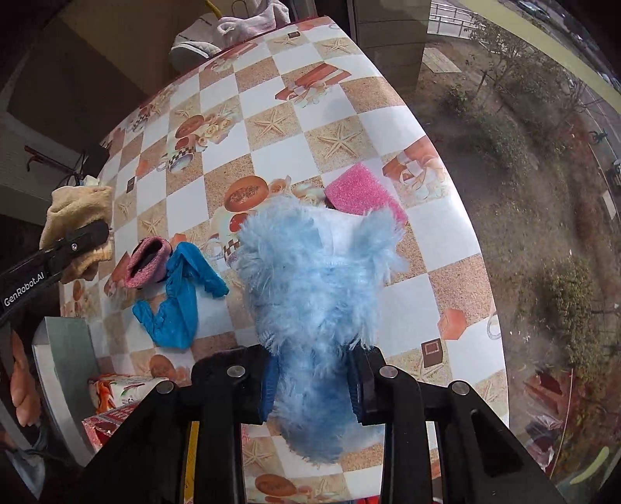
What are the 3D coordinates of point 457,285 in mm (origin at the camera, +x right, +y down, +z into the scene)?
(137, 20, 198)

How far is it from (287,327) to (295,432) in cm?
6.1

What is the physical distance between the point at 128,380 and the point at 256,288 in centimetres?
28.5

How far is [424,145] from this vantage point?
0.716 ft

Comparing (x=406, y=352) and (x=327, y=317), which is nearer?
(x=327, y=317)

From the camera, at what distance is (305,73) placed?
257mm

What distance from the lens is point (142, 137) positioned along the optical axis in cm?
31.0

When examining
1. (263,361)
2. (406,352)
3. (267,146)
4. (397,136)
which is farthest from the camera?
(267,146)

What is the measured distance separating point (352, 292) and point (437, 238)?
159 millimetres

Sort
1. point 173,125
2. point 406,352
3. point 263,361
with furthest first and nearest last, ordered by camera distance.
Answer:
1. point 173,125
2. point 406,352
3. point 263,361

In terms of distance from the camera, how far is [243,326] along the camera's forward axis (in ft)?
0.764

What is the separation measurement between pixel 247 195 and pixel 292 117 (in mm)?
114

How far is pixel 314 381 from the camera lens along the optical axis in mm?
94

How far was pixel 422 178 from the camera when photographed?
21.5 centimetres

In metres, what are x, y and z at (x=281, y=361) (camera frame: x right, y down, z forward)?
(-0.013, 0.040, 0.093)

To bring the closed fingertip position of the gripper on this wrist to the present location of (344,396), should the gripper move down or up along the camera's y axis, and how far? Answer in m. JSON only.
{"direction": "down", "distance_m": 0.023}

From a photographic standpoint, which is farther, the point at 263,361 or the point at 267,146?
the point at 267,146

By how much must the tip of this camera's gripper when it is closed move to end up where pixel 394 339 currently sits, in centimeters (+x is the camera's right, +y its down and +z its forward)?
(7.4, 3.2, 7.6)

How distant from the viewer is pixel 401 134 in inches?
8.81

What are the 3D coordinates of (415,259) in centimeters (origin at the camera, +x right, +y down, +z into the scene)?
(9.6, -0.5, 21.0)

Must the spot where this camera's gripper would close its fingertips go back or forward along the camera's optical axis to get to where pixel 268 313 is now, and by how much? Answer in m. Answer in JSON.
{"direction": "back", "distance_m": 0.036}

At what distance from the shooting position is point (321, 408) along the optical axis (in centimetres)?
9.6

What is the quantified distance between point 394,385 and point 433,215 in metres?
0.189

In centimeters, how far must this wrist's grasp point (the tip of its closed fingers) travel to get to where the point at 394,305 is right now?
10.9

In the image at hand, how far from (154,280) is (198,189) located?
0.124 meters

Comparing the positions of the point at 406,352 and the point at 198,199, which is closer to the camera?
the point at 406,352

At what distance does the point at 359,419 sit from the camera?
6.9cm
